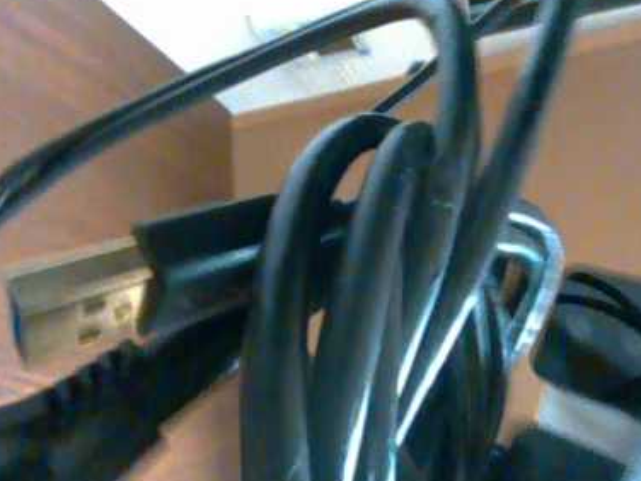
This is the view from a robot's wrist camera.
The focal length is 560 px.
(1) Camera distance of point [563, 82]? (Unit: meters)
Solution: 0.760 m
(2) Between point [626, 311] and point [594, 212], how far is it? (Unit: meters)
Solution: 0.582 m
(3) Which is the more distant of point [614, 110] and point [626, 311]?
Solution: point [614, 110]
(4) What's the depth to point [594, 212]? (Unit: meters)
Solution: 0.709 m
